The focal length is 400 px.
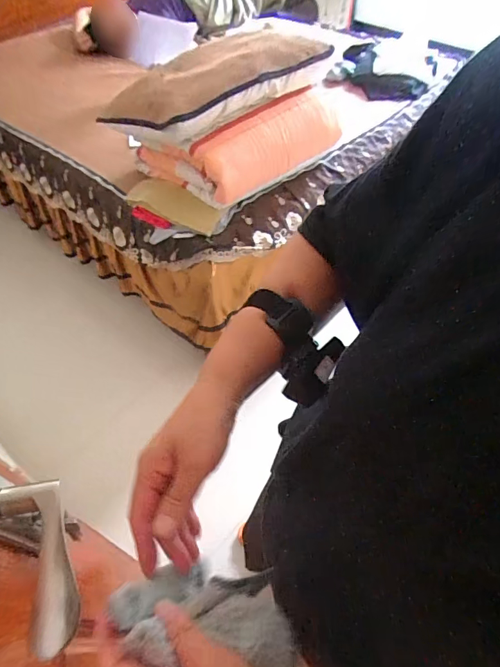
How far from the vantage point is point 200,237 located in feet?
4.081

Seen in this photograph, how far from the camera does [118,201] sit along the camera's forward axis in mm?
1381

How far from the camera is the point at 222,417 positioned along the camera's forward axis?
310mm

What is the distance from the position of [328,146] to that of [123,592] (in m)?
1.499

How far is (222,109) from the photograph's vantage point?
115.7 centimetres

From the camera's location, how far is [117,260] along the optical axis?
1.565m

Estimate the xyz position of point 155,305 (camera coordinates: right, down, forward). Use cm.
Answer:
(-35.8, -9.1, 154.0)

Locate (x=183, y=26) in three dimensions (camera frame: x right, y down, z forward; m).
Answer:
(-0.267, -1.185, 1.749)

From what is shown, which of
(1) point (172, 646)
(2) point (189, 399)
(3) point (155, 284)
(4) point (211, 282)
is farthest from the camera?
(3) point (155, 284)

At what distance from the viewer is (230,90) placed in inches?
45.02

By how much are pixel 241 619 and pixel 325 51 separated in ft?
4.865

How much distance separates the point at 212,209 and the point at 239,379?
1023 mm

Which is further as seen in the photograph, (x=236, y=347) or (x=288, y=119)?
(x=288, y=119)

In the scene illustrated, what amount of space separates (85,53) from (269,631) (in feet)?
7.931

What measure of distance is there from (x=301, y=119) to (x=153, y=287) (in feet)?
2.328

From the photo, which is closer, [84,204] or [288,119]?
[288,119]

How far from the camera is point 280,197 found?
4.590 ft

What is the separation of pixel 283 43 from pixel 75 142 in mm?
751

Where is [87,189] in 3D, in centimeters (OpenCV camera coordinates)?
(-56.5, -48.2, 145.2)

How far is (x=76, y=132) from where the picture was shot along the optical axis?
58.68 inches

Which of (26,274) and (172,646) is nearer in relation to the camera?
(172,646)

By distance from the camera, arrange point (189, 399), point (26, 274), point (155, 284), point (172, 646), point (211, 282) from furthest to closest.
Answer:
point (26, 274) → point (155, 284) → point (211, 282) → point (189, 399) → point (172, 646)

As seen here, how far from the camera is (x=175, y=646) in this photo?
239mm
